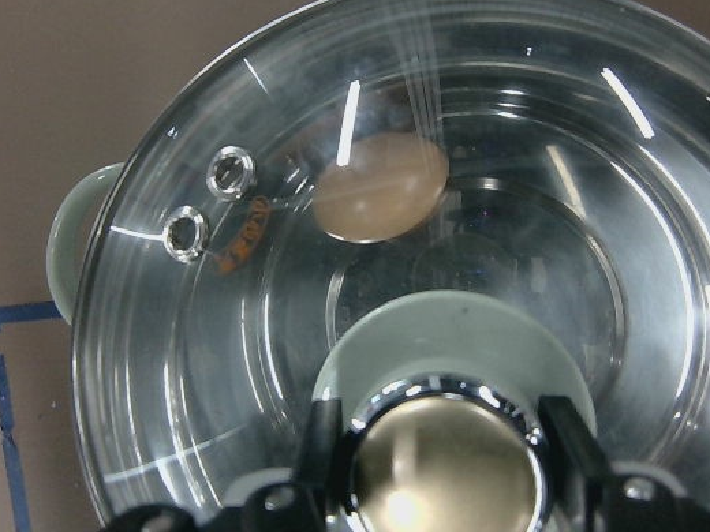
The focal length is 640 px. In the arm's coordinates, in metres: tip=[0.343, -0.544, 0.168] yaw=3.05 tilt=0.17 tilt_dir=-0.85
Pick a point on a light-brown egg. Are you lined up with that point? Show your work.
Light-brown egg: pixel (372, 198)
Where the gripper would land: (438, 433)
Gap right in the picture ≈ -0.032 m
Gap up in the picture ≈ 0.062 m
Picture right, in the arm's axes = (cos(yaw), sin(yaw)) = (cos(3.05), sin(3.05)) = (-0.996, 0.091)
Picture up, in the arm's axes = (-sin(yaw), cos(yaw)) = (-0.091, -0.996)
Move = gap right * picture right + gap up * picture up = -0.032 * (-0.996, 0.091) + 0.062 * (-0.091, -0.996) = (0.026, -0.065) m
New position = tip + move = (0.343, -0.544) + (0.026, -0.065) = (0.369, -0.609) m
Length of the move = sqrt(0.026^2 + (-0.065)^2) = 0.070 m
Lined up (within 0.02 m)? 0.070 >= 0.02, so no
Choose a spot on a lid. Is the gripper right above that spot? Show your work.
Lid: pixel (372, 167)
Where the gripper would land: (438, 433)
Gap right in the picture ≈ -0.030 m
Gap up in the picture ≈ 0.075 m
Picture right, in the arm's axes = (cos(yaw), sin(yaw)) = (cos(3.05), sin(3.05)) = (-0.996, 0.091)
Picture up, in the arm's axes = (-sin(yaw), cos(yaw)) = (-0.091, -0.996)
Move = gap right * picture right + gap up * picture up = -0.030 * (-0.996, 0.091) + 0.075 * (-0.091, -0.996) = (0.023, -0.077) m
New position = tip + move = (0.343, -0.544) + (0.023, -0.077) = (0.366, -0.621) m
Length of the move = sqrt(0.023^2 + (-0.077)^2) = 0.080 m
Lined up (within 0.02 m)? 0.080 >= 0.02, so no
